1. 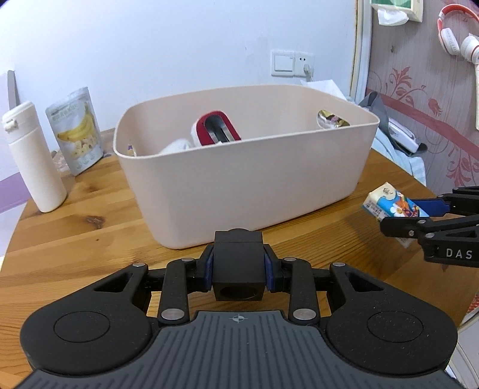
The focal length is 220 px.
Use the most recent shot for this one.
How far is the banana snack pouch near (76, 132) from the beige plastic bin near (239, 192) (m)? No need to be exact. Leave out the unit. 0.37
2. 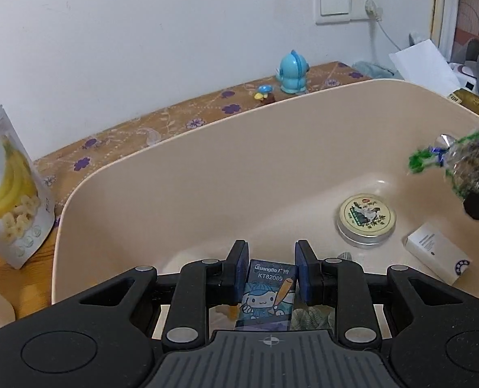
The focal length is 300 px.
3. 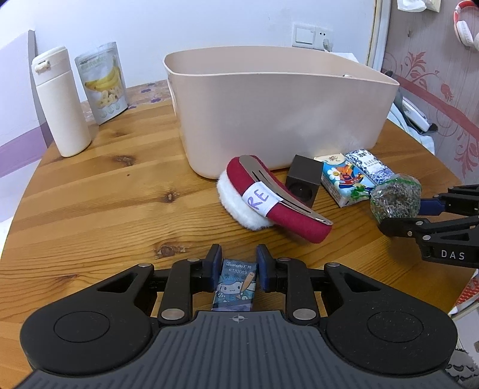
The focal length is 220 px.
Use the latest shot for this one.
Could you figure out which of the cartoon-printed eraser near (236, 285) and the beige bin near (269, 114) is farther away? beige bin
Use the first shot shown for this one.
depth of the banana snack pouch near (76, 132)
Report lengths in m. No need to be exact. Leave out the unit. 0.34
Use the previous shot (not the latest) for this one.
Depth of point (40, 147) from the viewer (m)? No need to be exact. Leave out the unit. 0.45
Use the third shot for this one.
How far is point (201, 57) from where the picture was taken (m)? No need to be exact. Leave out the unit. 0.30
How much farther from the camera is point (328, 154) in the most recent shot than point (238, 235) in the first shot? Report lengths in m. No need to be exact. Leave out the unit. 0.11
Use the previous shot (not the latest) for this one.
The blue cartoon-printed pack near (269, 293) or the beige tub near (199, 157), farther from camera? beige tub
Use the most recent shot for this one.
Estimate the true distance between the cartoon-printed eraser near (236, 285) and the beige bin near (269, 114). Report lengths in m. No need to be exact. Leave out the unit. 0.14
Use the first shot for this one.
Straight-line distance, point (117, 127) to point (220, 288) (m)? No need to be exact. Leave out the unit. 0.19
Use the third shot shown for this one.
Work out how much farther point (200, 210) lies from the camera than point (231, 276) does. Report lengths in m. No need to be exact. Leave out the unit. 0.10
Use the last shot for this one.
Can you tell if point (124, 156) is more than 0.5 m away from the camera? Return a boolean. false
